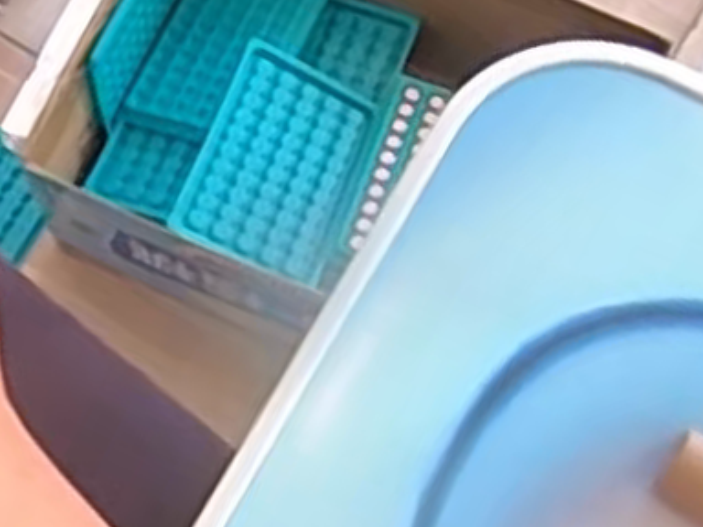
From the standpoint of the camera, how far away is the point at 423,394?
29.1 centimetres

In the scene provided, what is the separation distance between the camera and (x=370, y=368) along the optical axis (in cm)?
29.5

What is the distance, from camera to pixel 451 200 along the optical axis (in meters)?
0.309

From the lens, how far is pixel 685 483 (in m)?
0.277

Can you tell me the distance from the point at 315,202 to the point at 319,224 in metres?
0.014

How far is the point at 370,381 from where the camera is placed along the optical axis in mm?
294

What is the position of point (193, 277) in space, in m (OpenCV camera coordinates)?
(-0.092, 0.008, 0.763)

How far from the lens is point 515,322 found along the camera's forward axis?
0.296 meters

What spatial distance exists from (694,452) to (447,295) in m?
0.063

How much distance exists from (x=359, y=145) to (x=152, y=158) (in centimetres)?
12.7

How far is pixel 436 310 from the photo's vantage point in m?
0.300

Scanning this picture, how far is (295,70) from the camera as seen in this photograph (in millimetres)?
798

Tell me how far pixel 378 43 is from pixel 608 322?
0.586 meters

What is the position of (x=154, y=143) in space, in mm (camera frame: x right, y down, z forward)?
(-121, -74, 807)

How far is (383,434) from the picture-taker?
28.7 cm

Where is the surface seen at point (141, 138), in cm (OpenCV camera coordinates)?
(-13.0, -7.8, 81.3)
